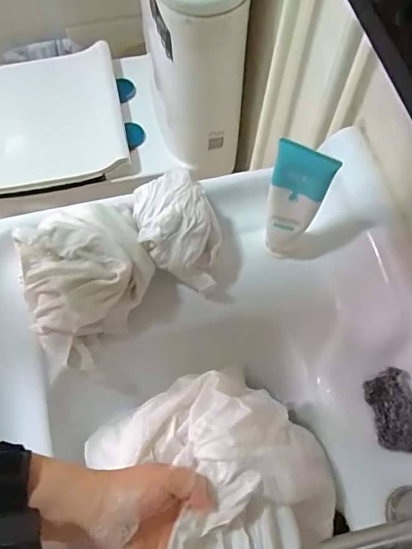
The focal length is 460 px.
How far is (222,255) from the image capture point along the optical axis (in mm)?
556

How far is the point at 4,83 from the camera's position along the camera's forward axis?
1085mm

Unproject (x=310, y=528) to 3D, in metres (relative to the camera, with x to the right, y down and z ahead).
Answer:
(0.096, 0.237, 0.413)

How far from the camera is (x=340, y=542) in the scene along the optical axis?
335 mm

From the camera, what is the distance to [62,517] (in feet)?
1.095

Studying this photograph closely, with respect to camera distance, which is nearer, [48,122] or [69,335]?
[69,335]

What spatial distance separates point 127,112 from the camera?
109.2 cm

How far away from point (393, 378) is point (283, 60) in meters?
0.468

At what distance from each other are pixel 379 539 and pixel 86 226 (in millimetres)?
379

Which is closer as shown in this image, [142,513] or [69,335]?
[142,513]

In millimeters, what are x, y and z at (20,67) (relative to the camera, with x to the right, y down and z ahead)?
(-414, -452, 1062)

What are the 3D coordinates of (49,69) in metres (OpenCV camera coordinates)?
(-0.352, -0.448, 1.067)

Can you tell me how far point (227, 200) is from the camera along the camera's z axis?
0.564 metres

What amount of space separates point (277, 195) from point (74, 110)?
80.1 cm

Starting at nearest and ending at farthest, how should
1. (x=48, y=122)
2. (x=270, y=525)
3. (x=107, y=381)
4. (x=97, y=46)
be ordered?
(x=270, y=525) < (x=107, y=381) < (x=97, y=46) < (x=48, y=122)

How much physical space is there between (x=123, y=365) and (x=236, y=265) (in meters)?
0.176

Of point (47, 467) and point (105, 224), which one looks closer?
point (47, 467)

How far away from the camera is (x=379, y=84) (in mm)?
506

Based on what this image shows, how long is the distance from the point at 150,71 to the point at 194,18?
1.267 feet

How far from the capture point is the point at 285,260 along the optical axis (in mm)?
556

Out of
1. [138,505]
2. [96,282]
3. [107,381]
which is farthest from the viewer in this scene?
[107,381]

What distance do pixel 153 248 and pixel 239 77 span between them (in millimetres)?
457

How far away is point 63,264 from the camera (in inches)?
18.14
